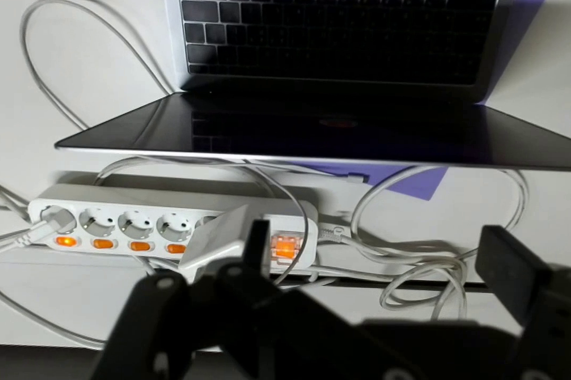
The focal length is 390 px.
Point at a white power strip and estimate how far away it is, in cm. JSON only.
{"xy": [135, 221], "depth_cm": 44.4}
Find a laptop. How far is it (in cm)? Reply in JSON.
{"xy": [345, 81], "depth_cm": 37.4}
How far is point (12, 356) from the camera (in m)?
0.661
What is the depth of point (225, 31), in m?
0.354
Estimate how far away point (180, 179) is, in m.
0.448
